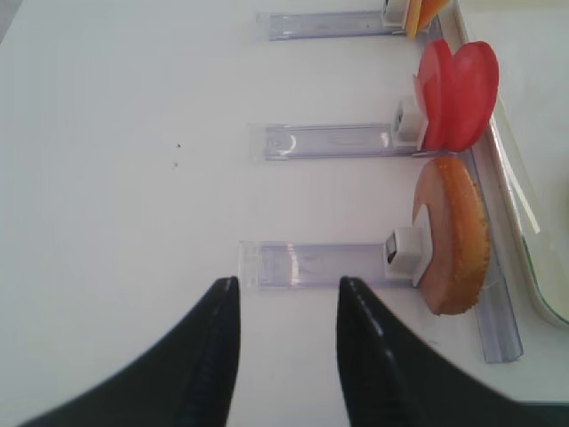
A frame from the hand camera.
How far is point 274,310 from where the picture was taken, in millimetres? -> It's 318 millimetres away.
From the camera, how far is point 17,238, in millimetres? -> Roughly 373 millimetres from the viewpoint.
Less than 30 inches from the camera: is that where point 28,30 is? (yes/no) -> yes
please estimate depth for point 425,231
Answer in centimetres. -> Approximately 27.5 centimetres.
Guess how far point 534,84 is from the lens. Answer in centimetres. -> 39.0 centimetres from the camera.
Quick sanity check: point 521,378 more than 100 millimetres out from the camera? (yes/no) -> yes
